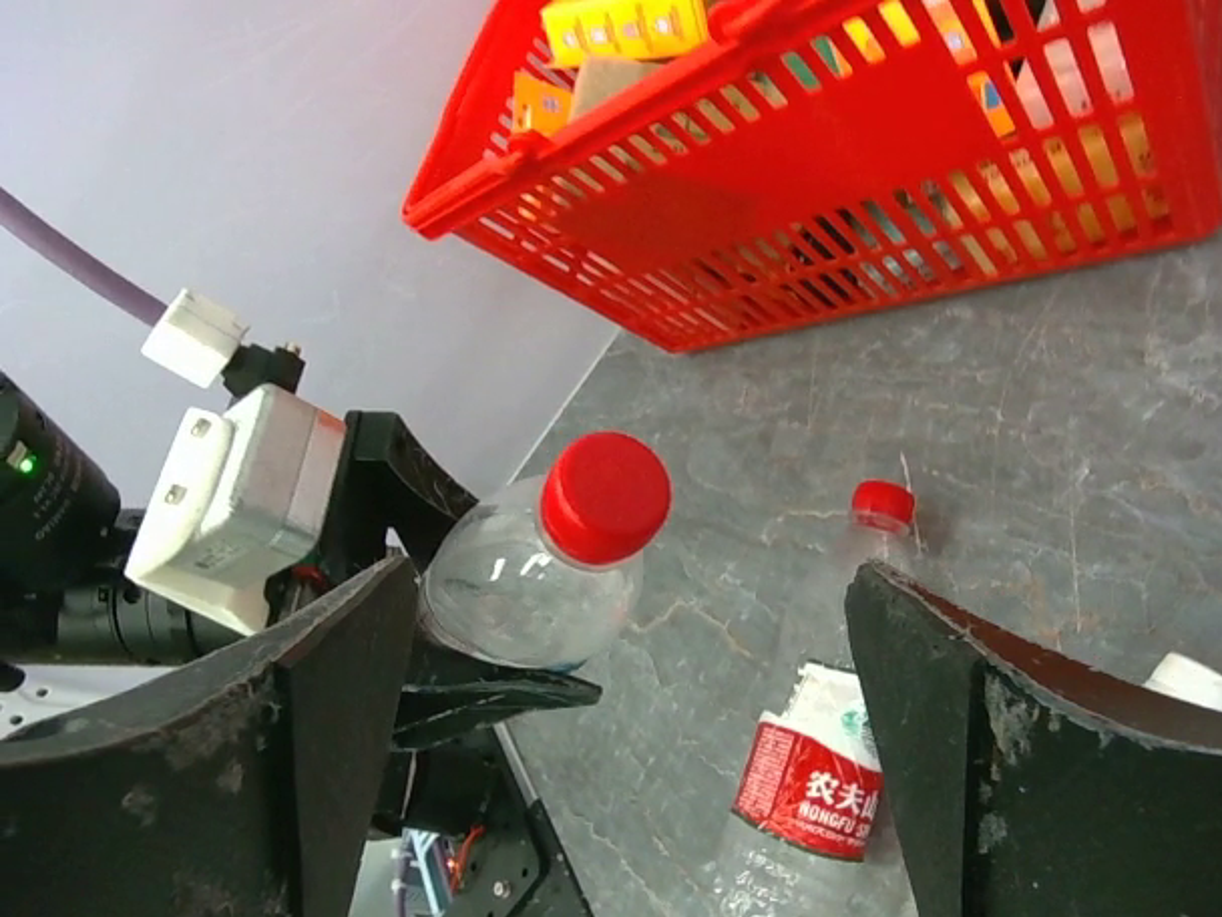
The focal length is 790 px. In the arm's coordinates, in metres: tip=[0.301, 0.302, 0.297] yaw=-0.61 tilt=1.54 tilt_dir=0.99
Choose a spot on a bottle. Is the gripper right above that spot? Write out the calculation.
Bottle: pixel (533, 578)
Spot straight below the gripper: (1091, 833)
Error right in the picture ≈ -0.073 m
Error up in the picture ≈ 0.045 m
Picture right, in the arm's axes = (cos(yaw), sin(yaw)) = (cos(-0.61), sin(-0.61)) = (0.820, -0.573)
Picture up, in the arm's axes = (-sin(yaw), cos(yaw)) = (0.573, 0.820)
Move = error right × picture right + error up × picture up = -0.073 × (0.820, -0.573) + 0.045 × (0.573, 0.820) = (-0.034, 0.079) m
Target = tip + move = (0.301, 0.302) + (-0.034, 0.079) = (0.267, 0.381) m
Distance to move = √((-0.034)² + 0.079²) = 0.086 m
Lined up (within 0.02 m)? 0.086 ≥ 0.02, so no
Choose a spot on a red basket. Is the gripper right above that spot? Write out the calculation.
Red basket: pixel (833, 161)
Spot straight below the gripper: (1091, 833)
Error right in the picture ≈ 0.021 m (measured parallel to the ground, though from here the point appears left of the landing spot)
Error up in the picture ≈ 0.279 m
Picture right, in the arm's axes = (cos(yaw), sin(yaw)) = (cos(-0.61), sin(-0.61)) = (0.820, -0.573)
Picture up, in the arm's axes = (-sin(yaw), cos(yaw)) = (0.573, 0.820)
Move = error right × picture right + error up × picture up = 0.021 × (0.820, -0.573) + 0.279 × (0.573, 0.820) = (0.177, 0.217) m
Target = tip + move = (0.301, 0.302) + (0.177, 0.217) = (0.478, 0.519) m
Distance to move = √(0.177² + 0.217²) = 0.280 m
Lined up (within 0.02 m)? 0.280 ≥ 0.02, so no
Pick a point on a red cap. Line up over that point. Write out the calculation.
Red cap: pixel (605, 497)
Spot straight below the gripper: (1091, 833)
Error right in the picture ≈ -0.022 m
Error up in the picture ≈ 0.038 m
Picture right, in the arm's axes = (cos(yaw), sin(yaw)) = (cos(-0.61), sin(-0.61)) = (0.820, -0.573)
Picture up, in the arm's axes = (-sin(yaw), cos(yaw)) = (0.573, 0.820)
Move = error right × picture right + error up × picture up = -0.022 × (0.820, -0.573) + 0.038 × (0.573, 0.820) = (0.004, 0.044) m
Target = tip + move = (0.301, 0.302) + (0.004, 0.044) = (0.305, 0.346) m
Distance to move = √(0.004² + 0.044²) = 0.044 m
Lined up before the move (within 0.02 m)? 0.044 ≥ 0.02, so no
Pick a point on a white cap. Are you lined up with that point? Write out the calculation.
White cap: pixel (1180, 678)
Spot straight below the gripper: (1091, 833)
Error right in the picture ≈ 0.057 m
Error up in the picture ≈ 0.035 m
Picture right, in the arm's axes = (cos(yaw), sin(yaw)) = (cos(-0.61), sin(-0.61)) = (0.820, -0.573)
Picture up, in the arm's axes = (-sin(yaw), cos(yaw)) = (0.573, 0.820)
Move = error right × picture right + error up × picture up = 0.057 × (0.820, -0.573) + 0.035 × (0.573, 0.820) = (0.067, -0.004) m
Target = tip + move = (0.301, 0.302) + (0.067, -0.004) = (0.368, 0.298) m
Distance to move = √(0.067² + (-0.004)²) = 0.067 m
Lined up (within 0.02 m)? 0.067 ≥ 0.02, so no
